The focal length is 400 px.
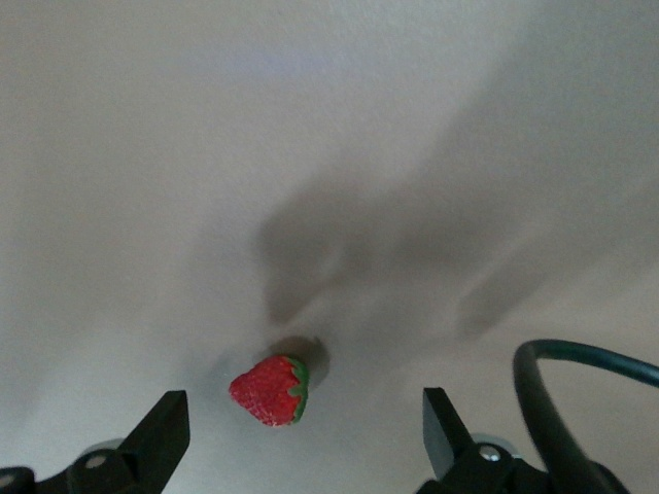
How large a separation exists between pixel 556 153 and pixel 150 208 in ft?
0.566

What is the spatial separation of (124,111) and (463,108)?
0.454ft

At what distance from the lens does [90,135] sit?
17.2cm

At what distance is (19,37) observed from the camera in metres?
0.161

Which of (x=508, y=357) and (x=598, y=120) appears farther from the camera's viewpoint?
(x=508, y=357)

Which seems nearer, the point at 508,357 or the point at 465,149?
the point at 465,149

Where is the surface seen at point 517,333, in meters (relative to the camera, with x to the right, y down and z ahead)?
(0.084, 0.039, 0.180)

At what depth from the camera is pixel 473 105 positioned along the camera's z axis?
14.9cm

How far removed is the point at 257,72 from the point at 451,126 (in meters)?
0.078

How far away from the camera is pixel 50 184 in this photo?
183mm

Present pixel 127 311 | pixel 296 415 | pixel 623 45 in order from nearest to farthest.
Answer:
pixel 623 45, pixel 296 415, pixel 127 311

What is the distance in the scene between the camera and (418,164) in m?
0.159

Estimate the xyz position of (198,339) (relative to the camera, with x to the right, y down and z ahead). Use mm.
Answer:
(-69, 47, 206)

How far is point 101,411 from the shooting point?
0.235 meters

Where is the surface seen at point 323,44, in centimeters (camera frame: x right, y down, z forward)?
(-0.3, -7.6, 14.8)

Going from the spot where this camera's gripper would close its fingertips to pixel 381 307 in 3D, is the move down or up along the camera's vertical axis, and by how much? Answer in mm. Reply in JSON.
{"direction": "up", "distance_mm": 33}

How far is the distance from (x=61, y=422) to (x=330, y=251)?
206 mm

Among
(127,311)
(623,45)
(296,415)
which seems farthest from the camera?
(127,311)

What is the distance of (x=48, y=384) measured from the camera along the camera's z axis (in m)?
0.232

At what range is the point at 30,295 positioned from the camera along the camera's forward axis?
209mm

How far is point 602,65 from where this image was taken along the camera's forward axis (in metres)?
0.139

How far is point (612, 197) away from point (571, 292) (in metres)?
0.043

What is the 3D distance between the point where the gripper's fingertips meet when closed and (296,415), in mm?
27

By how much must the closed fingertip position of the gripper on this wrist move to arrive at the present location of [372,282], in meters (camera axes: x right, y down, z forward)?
(0.029, -0.044, 0.017)

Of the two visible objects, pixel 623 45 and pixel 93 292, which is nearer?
pixel 623 45

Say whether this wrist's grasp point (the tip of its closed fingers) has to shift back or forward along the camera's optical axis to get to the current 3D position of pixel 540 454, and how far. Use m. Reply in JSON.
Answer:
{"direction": "back", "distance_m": 0.066}
